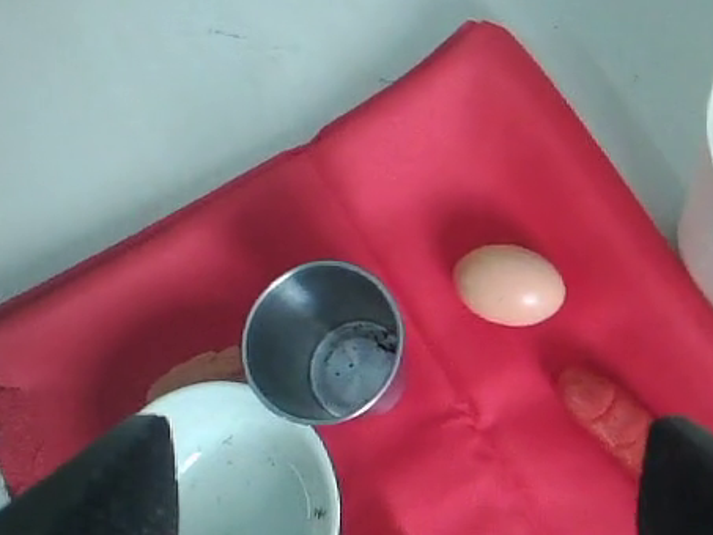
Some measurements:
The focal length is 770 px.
What's the length of the vector from the point at (177, 282) to the point at (441, 27), in centimeters?
23.1
So how far away from us is the point at (441, 27) in this picture, in centimeters?
49.6
Say the depth of the point at (177, 282). Use centimeters.
46.9
In this photo, does the point at (430, 54) lie less than 80 centimetres from the point the shot was taken from? True or false?
true
Checking: how far is the point at (542, 139) from my camera right now, in centimeters?
43.8
